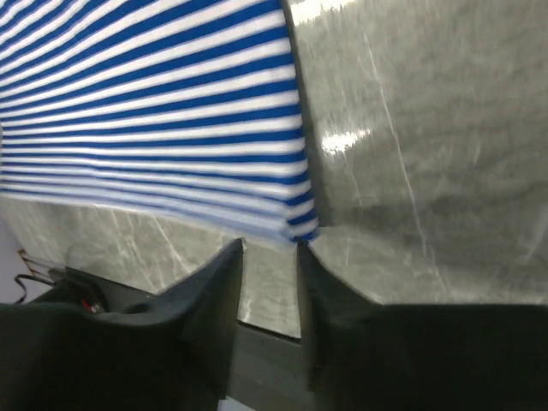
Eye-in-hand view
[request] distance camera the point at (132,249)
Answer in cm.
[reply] 33.1 cm
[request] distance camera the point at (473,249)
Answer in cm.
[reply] 12.7 cm
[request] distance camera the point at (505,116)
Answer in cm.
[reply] 10.1 cm
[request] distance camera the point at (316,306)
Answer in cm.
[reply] 7.7 cm
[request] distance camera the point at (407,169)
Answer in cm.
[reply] 12.8 cm
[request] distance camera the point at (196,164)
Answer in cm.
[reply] 20.2 cm
